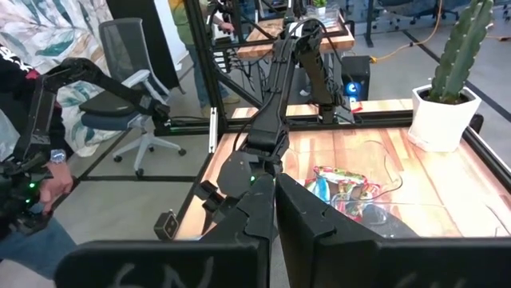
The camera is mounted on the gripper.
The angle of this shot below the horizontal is 35 degrees.
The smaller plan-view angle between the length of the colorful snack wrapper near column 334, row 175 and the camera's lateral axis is 9 degrees.
